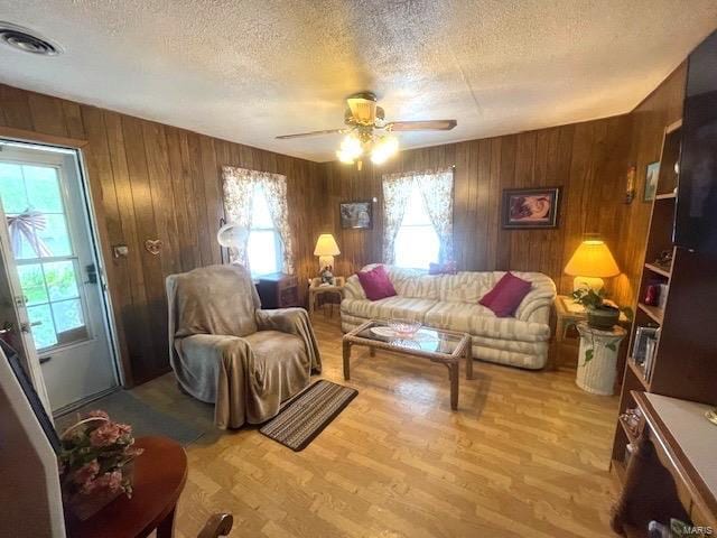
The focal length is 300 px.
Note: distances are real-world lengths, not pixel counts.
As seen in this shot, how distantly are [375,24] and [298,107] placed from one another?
3.84 feet

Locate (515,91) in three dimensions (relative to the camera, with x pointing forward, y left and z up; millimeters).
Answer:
(2213, -1156, 1304)

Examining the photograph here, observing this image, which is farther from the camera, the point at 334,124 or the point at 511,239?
the point at 511,239

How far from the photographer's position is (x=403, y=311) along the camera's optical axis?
3.29 m

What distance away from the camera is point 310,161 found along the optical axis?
449cm

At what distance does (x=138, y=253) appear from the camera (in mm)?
2660

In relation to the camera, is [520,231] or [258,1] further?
[520,231]

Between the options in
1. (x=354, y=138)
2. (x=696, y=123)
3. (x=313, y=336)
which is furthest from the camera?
(x=313, y=336)

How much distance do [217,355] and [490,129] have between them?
3.31 meters

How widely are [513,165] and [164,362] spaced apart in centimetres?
419

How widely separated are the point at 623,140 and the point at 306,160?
12.0ft

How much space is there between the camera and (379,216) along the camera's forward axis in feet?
14.1

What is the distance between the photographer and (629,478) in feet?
4.30

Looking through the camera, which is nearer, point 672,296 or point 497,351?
point 672,296

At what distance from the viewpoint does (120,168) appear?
2500mm

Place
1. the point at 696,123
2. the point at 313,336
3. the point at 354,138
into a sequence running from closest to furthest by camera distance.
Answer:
the point at 696,123 → the point at 354,138 → the point at 313,336

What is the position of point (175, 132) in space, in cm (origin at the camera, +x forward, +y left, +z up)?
(286, 174, 129)

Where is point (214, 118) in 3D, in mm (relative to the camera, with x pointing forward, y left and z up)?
(2635, 1259, 1317)

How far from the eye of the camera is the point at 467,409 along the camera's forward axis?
2.24 meters

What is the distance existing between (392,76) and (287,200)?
2.52 m

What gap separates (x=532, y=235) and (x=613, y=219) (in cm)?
71

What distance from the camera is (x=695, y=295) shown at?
124 centimetres

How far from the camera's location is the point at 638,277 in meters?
2.48
